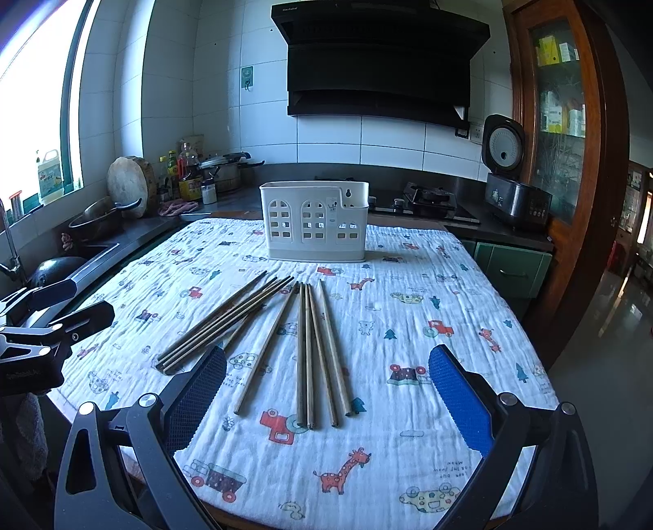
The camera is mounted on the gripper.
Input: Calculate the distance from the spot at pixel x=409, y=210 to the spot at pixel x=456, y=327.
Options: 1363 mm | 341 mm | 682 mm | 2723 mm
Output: 682 mm
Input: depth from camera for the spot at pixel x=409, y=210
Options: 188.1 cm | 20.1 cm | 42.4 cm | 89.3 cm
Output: 89.3 cm
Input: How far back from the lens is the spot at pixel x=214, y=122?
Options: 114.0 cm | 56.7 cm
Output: 114.0 cm
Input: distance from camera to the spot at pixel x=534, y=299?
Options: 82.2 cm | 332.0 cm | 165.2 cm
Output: 82.2 cm
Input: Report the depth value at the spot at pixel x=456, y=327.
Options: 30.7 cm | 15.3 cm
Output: 30.7 cm
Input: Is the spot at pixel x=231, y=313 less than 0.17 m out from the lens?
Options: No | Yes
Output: No
